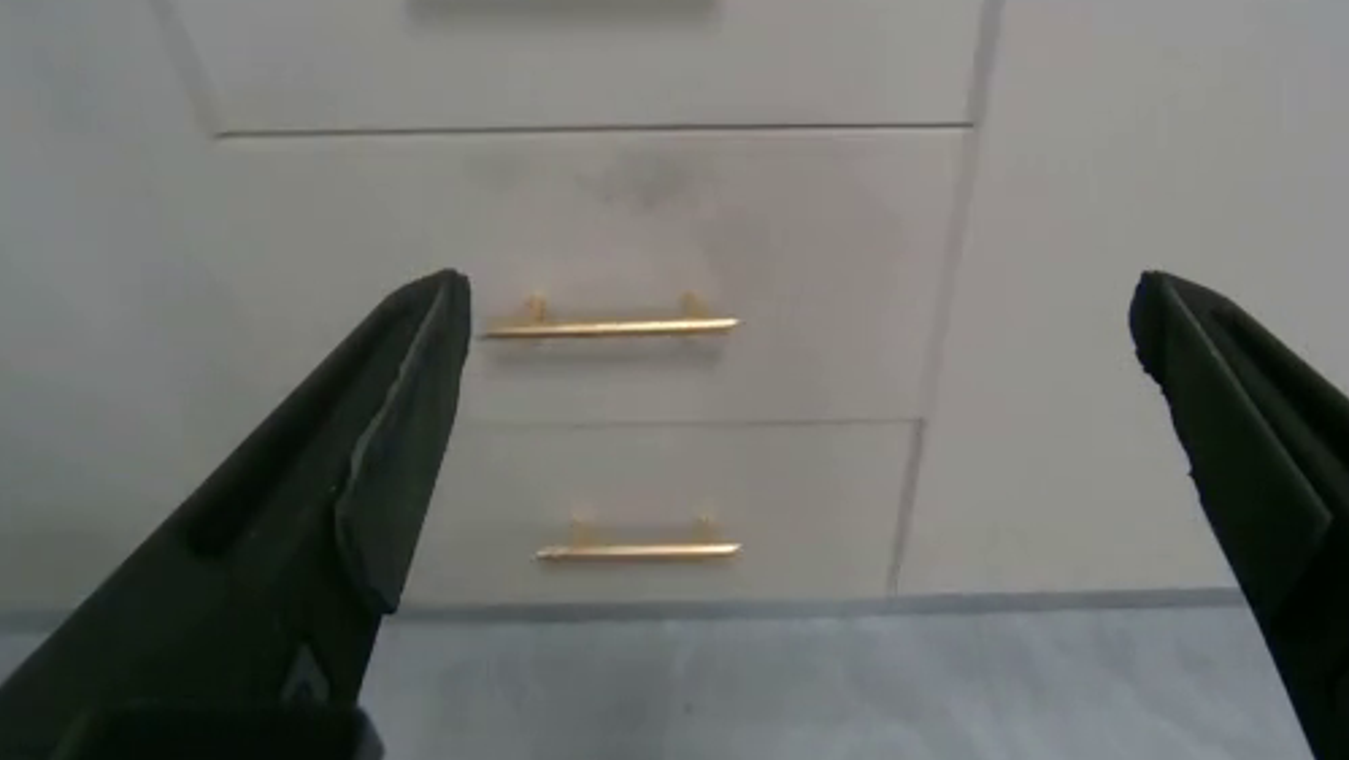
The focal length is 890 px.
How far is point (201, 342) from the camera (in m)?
0.500
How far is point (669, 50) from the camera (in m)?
0.399
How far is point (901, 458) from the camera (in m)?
0.587
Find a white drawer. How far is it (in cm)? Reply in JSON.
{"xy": [785, 223], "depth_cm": 46.1}
